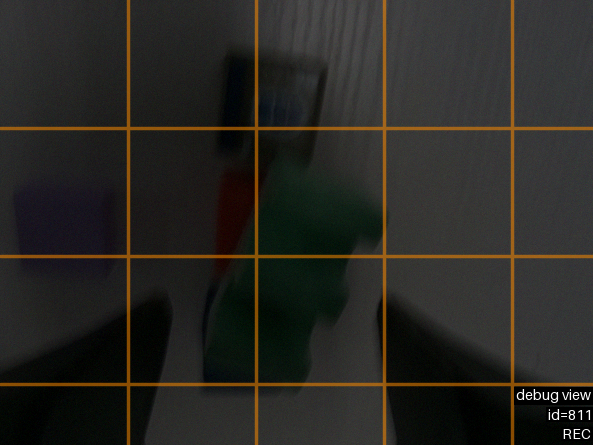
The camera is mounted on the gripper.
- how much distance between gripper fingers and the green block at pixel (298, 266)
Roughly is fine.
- approximately 1 inch
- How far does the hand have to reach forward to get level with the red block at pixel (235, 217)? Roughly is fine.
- approximately 1 inch
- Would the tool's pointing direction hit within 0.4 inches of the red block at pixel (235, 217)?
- no
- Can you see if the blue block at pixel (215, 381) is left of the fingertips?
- yes
